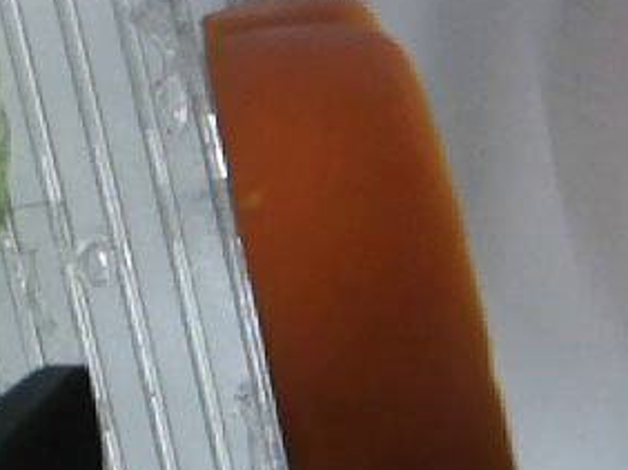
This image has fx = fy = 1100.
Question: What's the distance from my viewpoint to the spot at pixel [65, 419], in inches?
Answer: 4.4 in

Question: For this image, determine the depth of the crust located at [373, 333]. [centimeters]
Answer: 8.7 cm

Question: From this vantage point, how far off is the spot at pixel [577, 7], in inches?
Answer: 8.2 in

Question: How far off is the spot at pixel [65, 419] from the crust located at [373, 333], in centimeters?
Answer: 3.9 cm

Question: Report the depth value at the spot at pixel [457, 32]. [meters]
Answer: 0.212 m

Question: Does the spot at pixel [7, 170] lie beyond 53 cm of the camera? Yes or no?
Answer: No

